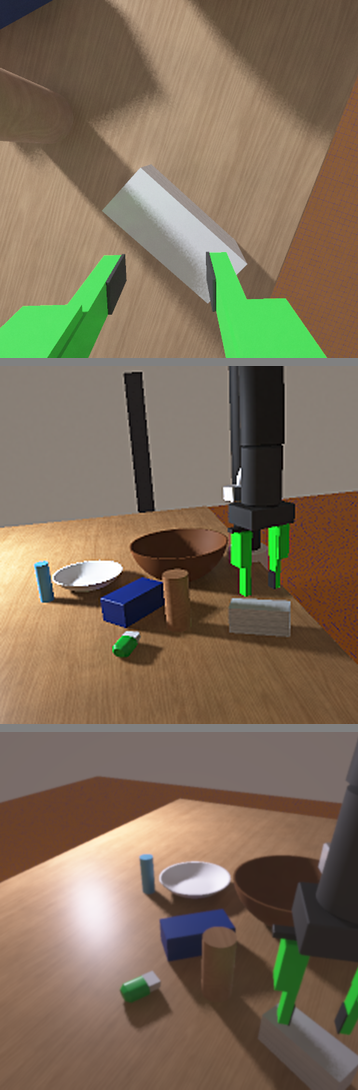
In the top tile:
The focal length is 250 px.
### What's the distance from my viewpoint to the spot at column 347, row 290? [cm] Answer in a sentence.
Along the camera's viewing axis, the spot at column 347, row 290 is 111.1 centimetres out.

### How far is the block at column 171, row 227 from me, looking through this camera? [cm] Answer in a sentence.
The camera sees the block at column 171, row 227 at a depth of 15.0 centimetres.

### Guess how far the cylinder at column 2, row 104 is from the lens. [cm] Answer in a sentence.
From the viewpoint of this photo, the cylinder at column 2, row 104 is 11.7 centimetres away.

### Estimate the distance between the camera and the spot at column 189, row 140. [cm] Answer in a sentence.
The distance from the camera to the spot at column 189, row 140 is 18.3 centimetres.

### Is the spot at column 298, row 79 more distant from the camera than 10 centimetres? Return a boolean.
true

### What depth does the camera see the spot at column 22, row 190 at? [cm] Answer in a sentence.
The estimated depth of the spot at column 22, row 190 from the camera is 19.4 centimetres.

